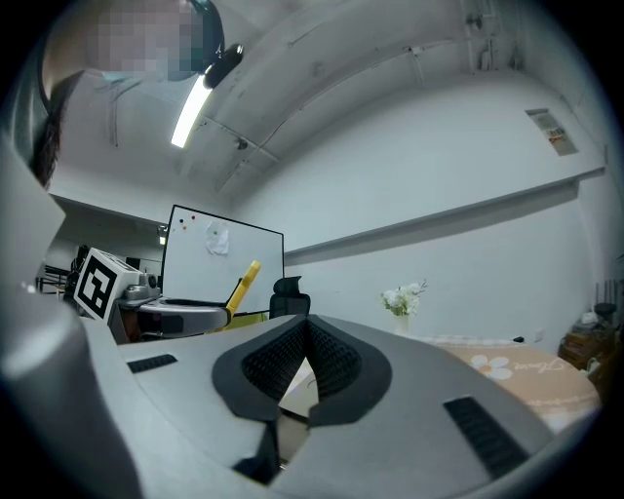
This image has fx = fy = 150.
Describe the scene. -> A wide fisheye view shows a pale-walled room with a bright ceiling light, seen past a grey gripper with black ridged pads. A whiteboard and a black chair stand towards the back. On the right is a round table with a peach-coloured cover.
Which is the closer of the two, point (188,189) or point (415,211)? Tell me briefly. -> I'd say point (415,211).
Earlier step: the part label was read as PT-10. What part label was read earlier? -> PT-10
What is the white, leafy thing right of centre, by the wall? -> It is a bunch of white flowers in a vase.
I want the depth gap: how far behind the spot @ (242,282) is point (238,156)? Use meters. Tell me briefly. -> My estimate is 2.07 m.
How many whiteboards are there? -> There is one whiteboard.
Measured from the camera, is point (251,164) farther than point (235,251)? Answer yes or no. -> Yes.
